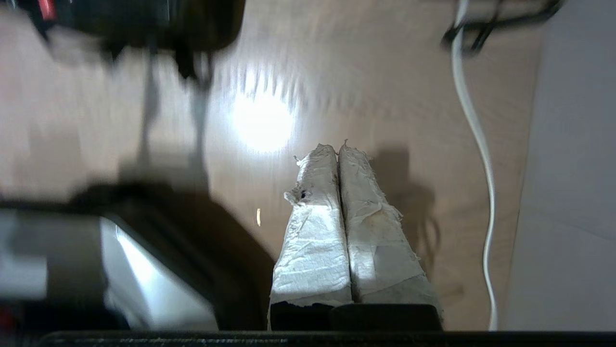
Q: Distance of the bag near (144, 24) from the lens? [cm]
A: 40.6 cm
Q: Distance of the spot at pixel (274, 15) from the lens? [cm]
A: 54.3 cm
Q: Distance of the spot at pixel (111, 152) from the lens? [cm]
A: 58.3 cm
